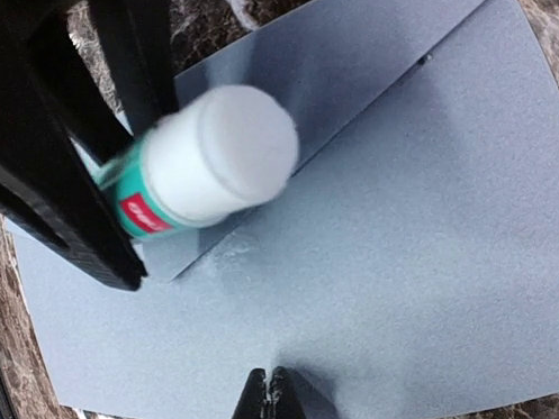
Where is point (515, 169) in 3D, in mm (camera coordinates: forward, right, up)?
(71, 50, 8)

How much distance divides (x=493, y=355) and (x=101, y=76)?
15.1 cm

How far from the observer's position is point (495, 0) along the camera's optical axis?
69 mm

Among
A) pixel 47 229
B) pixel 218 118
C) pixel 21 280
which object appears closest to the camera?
pixel 218 118

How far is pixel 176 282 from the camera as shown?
112mm

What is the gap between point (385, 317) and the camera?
0.280 ft

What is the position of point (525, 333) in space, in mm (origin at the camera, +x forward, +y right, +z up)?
(71, 55, -28)

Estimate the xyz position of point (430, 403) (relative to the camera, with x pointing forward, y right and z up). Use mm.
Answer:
(81, 37, -48)

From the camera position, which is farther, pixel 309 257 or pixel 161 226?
pixel 309 257

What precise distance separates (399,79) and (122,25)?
0.196 feet

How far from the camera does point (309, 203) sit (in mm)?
92

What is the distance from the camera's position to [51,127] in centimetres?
5.0

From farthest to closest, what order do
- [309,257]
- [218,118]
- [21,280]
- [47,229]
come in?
[21,280] → [309,257] → [47,229] → [218,118]

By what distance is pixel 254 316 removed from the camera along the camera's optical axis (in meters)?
0.100

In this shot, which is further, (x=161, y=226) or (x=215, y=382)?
(x=215, y=382)

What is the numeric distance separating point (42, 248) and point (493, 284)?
168mm

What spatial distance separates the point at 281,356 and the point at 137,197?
6.1 centimetres

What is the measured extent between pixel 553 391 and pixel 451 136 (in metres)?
0.065

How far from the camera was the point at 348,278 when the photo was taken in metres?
0.089

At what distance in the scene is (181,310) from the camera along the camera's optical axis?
11.2cm

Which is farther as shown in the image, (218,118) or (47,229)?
(47,229)

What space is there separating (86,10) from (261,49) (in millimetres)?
94

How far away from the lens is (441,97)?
0.077 metres
